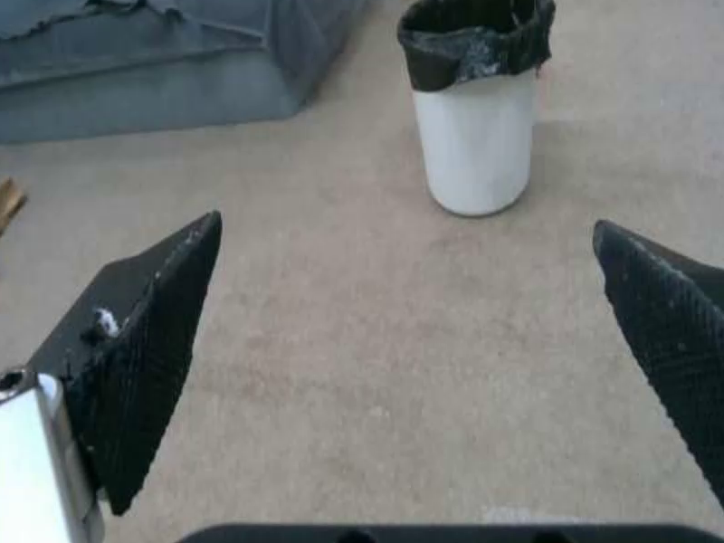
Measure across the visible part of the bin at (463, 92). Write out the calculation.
Real size ≈ 20.0 cm
Edge pixels: (411, 87), (534, 100)
Size in the image = √((534 - 411)² + (100 - 87)²) = 124 px
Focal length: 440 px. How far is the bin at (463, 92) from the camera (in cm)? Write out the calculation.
Depth = focal length × real size / size in the image = 440 × 20.0 / 124 = 71.0 cm
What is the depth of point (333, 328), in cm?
70.3
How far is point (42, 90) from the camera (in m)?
1.477
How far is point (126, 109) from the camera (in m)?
1.417
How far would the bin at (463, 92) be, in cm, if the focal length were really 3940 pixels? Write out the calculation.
Depth = focal length × real size / size in the image = 3940 × 20.0 / 124 = 635.5 cm
